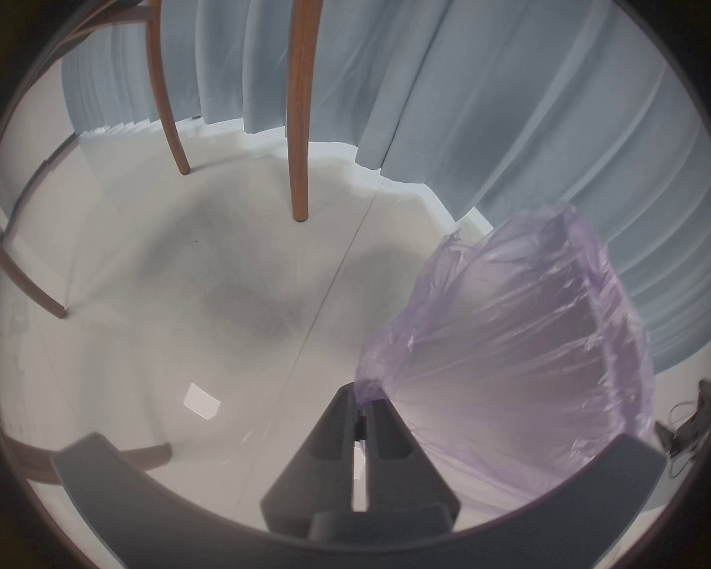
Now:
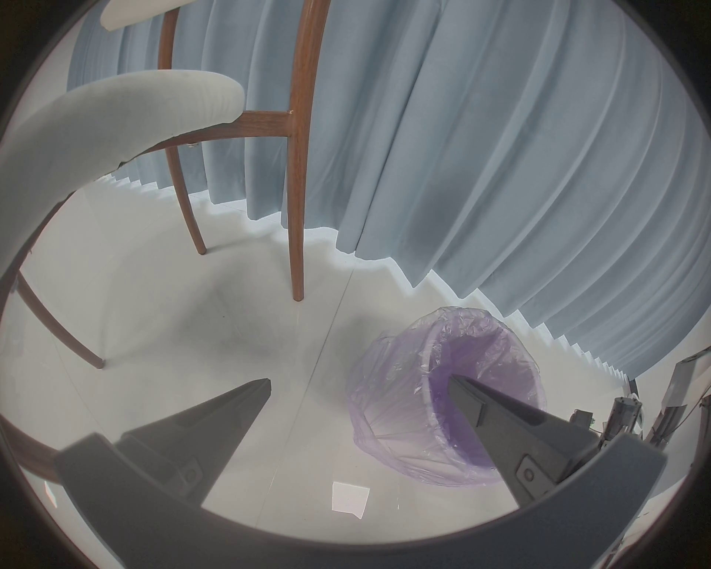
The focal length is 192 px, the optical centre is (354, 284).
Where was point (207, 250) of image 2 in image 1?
[191, 169]
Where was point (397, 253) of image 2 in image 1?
[435, 178]
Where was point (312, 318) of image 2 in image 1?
[318, 243]
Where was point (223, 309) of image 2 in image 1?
[198, 232]
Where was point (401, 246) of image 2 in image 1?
[441, 169]
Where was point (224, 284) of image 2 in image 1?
[205, 203]
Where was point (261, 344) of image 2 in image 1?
[243, 276]
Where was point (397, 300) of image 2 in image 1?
[433, 235]
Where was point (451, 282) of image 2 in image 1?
[498, 224]
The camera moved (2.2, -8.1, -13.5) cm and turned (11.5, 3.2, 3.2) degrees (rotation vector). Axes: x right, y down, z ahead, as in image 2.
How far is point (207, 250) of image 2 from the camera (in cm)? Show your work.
In image 1: (191, 169)
Lens distortion: too large to triangulate
Depth ~ 48.8 cm
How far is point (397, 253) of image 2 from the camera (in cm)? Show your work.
In image 1: (435, 178)
Lens distortion: too large to triangulate
Depth ~ 60.0 cm
